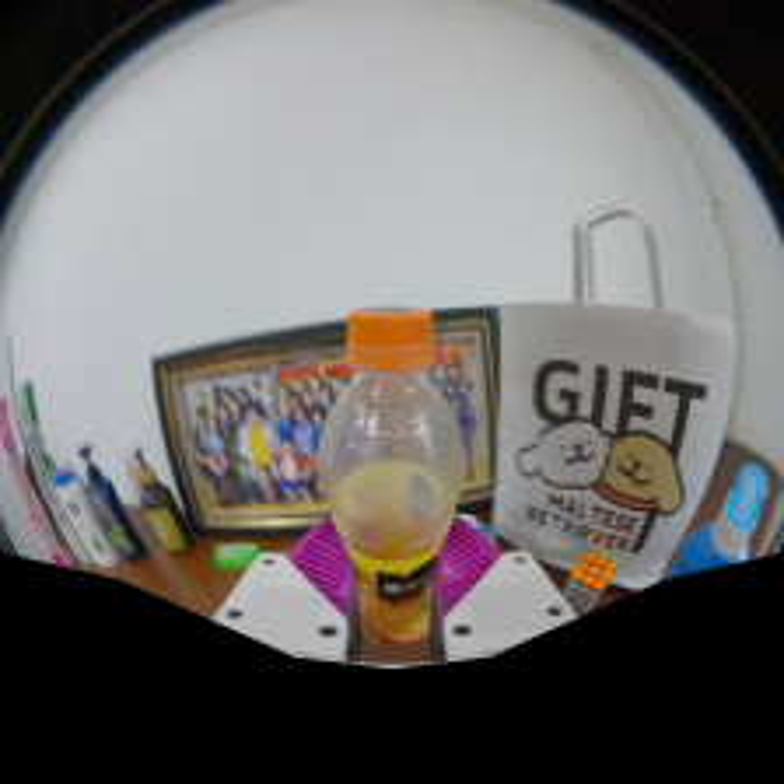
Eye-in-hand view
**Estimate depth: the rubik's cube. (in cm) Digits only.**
25.1

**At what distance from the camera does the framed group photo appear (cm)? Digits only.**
46.7

